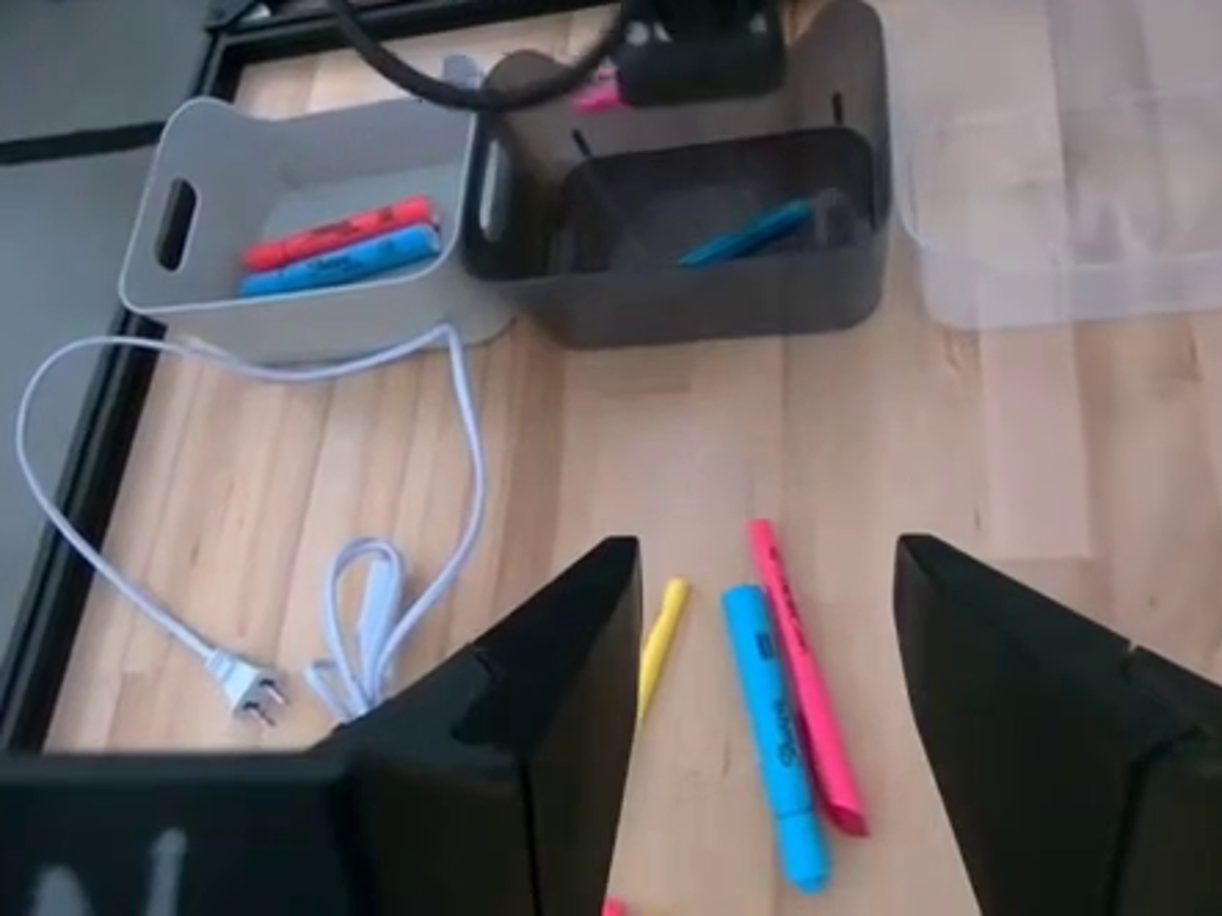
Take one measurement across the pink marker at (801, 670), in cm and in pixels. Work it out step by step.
Actual size ≈ 13.4 cm
Opposite edges: (756, 519), (850, 831)
Size in the image = sqrt((850 - 756)^2 + (831 - 519)^2) = 326 px
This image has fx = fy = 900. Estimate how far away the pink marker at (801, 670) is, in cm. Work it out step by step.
Depth = focal length * actual size / size in the image = 900 * 13.4 / 326 = 37.0 cm
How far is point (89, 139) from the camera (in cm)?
201.0
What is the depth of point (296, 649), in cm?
44.8
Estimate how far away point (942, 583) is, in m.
0.090
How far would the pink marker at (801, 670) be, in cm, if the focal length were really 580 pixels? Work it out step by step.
Depth = focal length * actual size / size in the image = 580 * 13.4 / 326 = 23.8 cm
